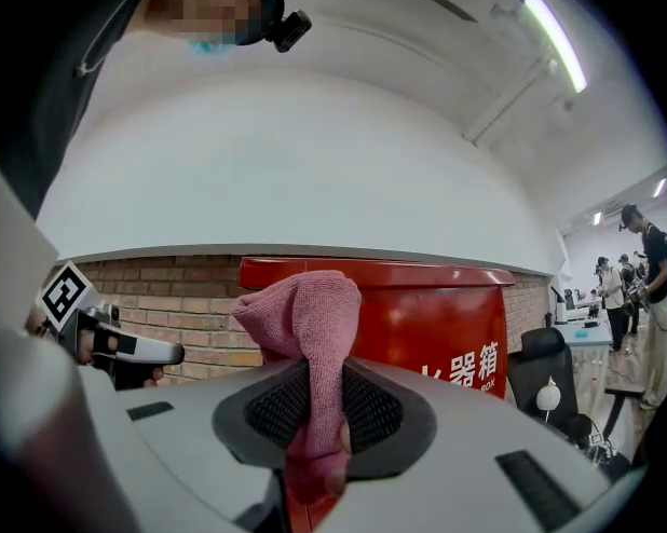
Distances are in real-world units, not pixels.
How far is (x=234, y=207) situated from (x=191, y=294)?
34.3 centimetres

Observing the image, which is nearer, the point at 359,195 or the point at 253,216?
the point at 253,216

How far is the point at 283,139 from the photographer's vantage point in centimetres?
56.2

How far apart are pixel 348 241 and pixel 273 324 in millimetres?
431

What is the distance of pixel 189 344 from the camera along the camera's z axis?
418 mm

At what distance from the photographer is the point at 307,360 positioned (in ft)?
0.299

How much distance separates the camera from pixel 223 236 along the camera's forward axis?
16.17 inches

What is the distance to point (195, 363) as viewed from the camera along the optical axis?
40.7 cm

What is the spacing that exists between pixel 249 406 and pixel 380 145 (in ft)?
3.166

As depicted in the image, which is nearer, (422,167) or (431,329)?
(431,329)

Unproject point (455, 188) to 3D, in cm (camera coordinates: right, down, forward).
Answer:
(70.2, -45.6, 77.5)

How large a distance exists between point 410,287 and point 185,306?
2.233ft

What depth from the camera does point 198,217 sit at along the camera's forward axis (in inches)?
15.81

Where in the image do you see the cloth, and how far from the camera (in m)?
[310,317], 0.096 m

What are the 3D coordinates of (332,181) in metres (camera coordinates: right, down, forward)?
(-0.001, -0.304, 0.554)

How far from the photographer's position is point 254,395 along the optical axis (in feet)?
0.176

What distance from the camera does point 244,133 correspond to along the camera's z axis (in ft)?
1.742

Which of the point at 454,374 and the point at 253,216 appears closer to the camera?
the point at 454,374
